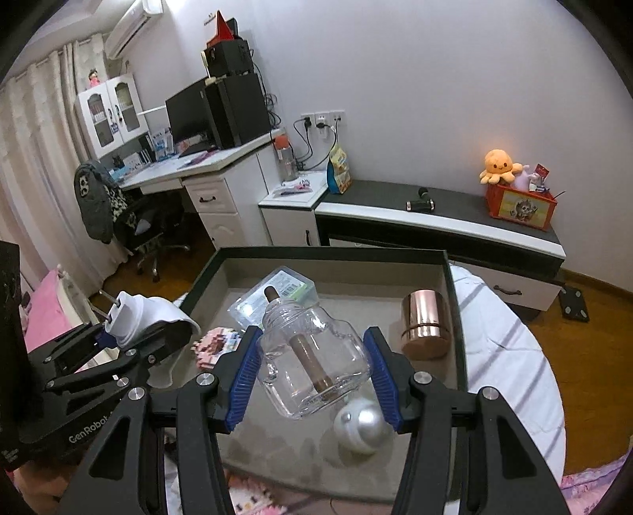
[request] The spot at pixel (x=266, y=130) or the spot at pixel (x=295, y=469): which one is farther away from the camera?
[reply] The spot at pixel (x=266, y=130).
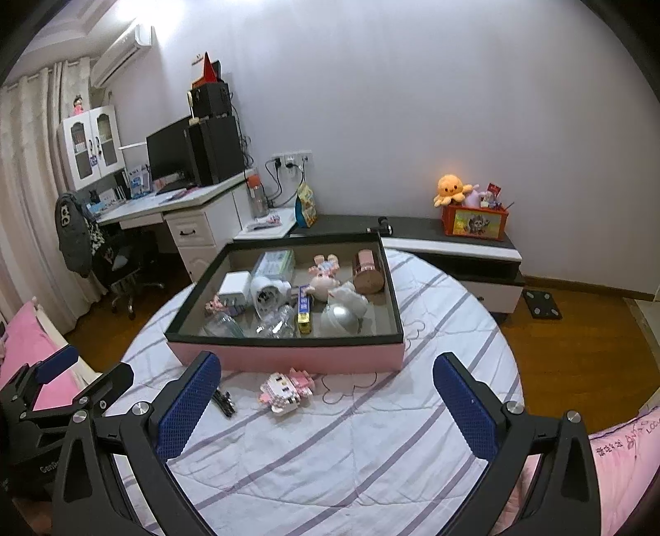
[request] The spot at pixel (x=173, y=113) or the spot at pixel (x=220, y=330): which one is farther away from the camera?
[reply] The spot at pixel (x=173, y=113).
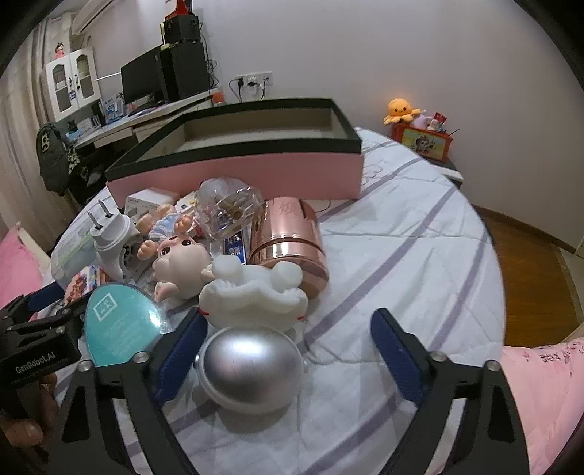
[request] The spot at pixel (x=162, y=281) or the spot at pixel (x=183, y=392): which one is farther away from the camera?
[reply] The spot at pixel (x=162, y=281).
